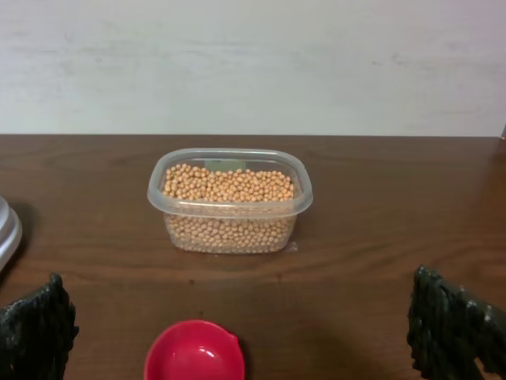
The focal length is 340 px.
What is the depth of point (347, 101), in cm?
59.1
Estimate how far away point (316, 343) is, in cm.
26.6
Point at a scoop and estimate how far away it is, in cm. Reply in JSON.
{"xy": [193, 353], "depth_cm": 23.9}
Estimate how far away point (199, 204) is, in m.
0.303
